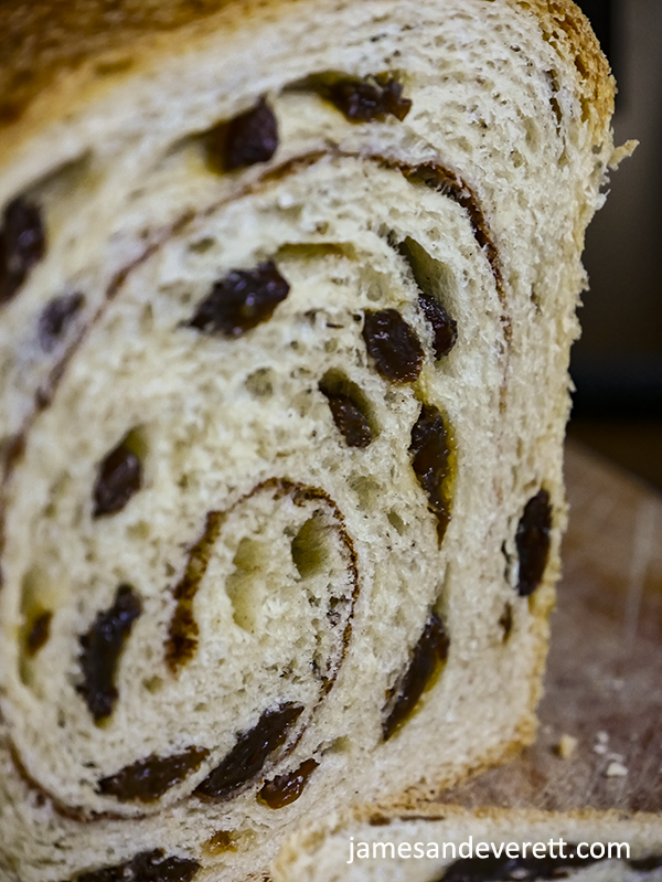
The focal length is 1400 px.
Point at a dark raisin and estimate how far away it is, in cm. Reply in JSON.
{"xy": [106, 651], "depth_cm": 17.1}
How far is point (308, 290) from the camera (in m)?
0.176
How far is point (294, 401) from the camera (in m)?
0.180
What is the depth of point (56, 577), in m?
0.166
